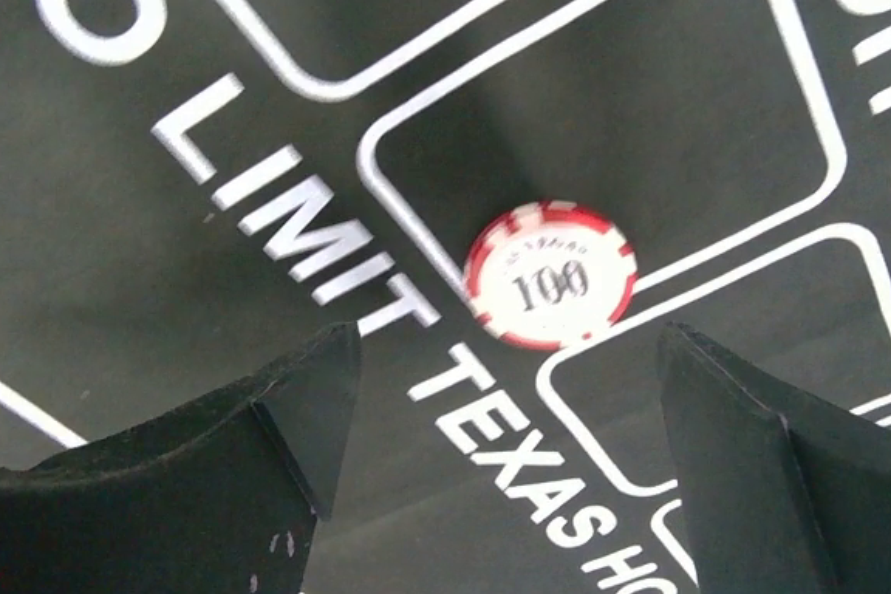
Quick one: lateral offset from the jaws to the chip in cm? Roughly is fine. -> Right: 1 cm.
